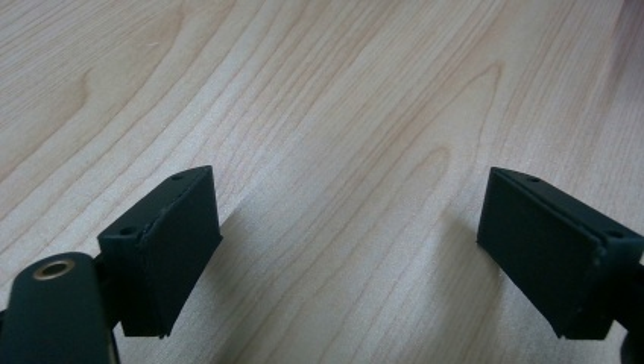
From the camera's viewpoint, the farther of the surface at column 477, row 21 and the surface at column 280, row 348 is the surface at column 477, row 21.
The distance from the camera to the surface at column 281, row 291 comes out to 9 centimetres.
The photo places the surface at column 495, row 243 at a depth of 9 centimetres.
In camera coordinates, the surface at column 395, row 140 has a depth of 12 centimetres.
